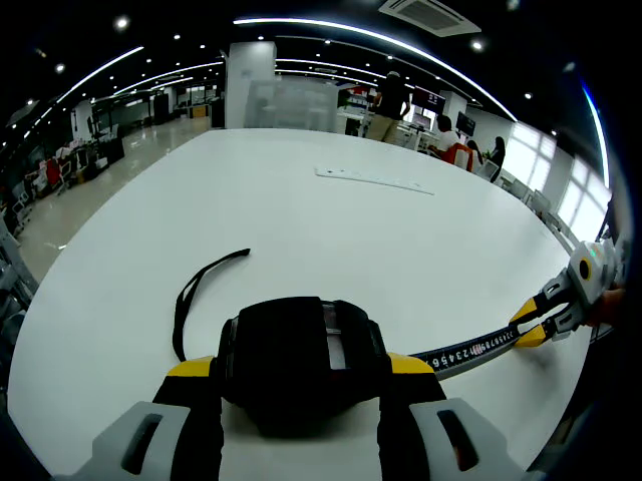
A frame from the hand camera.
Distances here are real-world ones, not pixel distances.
**Please give distance of pixel [302, 151] from pixel [426, 331].**
About 50.2 cm

**Estimate the distance that separates pixel [434, 295] and pixel [452, 324].**
About 3.9 cm

**distance camera pixel [302, 151]**
About 51.2 cm

**Range to pixel [452, 324]?**
About 17.2 cm

**How far does pixel [280, 294] sit from pixel [238, 214]?**
About 13.8 cm

**Work out whether pixel [238, 214] or pixel [280, 294] is the more distant one.**
Pixel [238, 214]

**Are the camera and pixel [426, 331] separated by more than 9 cm?**
Yes

**Which of these is closer to the viewer: pixel [152, 330] or pixel [434, 295]?**
Pixel [152, 330]

